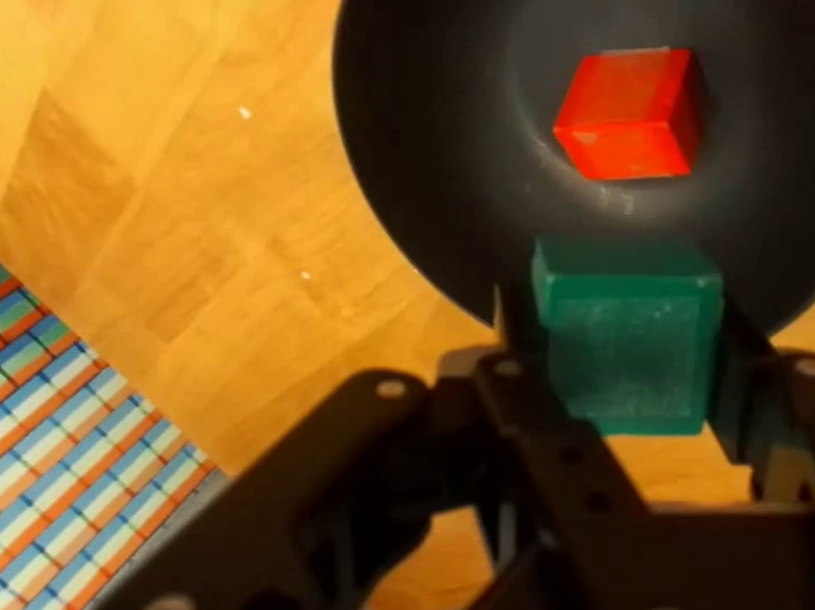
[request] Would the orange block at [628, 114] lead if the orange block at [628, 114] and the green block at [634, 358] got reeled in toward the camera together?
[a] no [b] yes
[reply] a
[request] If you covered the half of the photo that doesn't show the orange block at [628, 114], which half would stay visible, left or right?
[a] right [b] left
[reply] a
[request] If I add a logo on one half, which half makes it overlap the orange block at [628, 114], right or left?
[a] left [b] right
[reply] b
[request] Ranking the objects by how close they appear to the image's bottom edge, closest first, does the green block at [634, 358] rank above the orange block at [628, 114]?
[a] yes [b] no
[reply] a
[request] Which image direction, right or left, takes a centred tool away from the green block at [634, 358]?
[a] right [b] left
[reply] b
